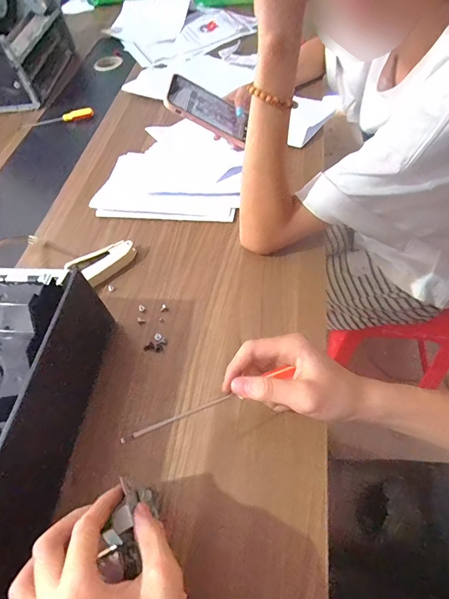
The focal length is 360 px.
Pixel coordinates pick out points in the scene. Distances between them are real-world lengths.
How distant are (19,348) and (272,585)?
30.0 cm

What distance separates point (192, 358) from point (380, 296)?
43.6cm

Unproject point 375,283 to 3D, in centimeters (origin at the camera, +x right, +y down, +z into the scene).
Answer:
(28.6, -3.0, 67.8)

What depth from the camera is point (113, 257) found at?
48.3cm

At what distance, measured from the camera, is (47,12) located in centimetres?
90.2

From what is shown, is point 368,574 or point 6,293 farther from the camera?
point 368,574

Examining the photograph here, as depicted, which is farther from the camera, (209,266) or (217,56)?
(217,56)

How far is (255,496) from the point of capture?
1.044 feet

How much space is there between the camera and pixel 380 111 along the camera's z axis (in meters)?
0.530

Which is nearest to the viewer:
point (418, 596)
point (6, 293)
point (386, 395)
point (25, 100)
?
point (386, 395)

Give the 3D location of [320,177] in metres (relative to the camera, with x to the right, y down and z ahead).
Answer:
(0.115, -0.146, 0.429)

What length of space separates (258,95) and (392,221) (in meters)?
0.231

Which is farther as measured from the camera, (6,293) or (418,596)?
(418,596)

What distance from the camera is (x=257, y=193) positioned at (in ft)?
1.345

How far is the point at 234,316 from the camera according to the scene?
422mm

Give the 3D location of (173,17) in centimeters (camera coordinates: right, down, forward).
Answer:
(-15.7, -86.3, 109.8)

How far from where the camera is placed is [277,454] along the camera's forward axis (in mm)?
335

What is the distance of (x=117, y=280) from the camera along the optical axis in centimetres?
47.2

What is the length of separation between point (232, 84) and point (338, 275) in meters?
0.546

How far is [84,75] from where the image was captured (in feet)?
3.312

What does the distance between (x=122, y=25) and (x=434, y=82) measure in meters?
1.156

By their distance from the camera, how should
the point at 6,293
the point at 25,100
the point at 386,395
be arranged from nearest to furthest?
the point at 386,395, the point at 6,293, the point at 25,100

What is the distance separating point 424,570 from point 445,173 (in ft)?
1.486
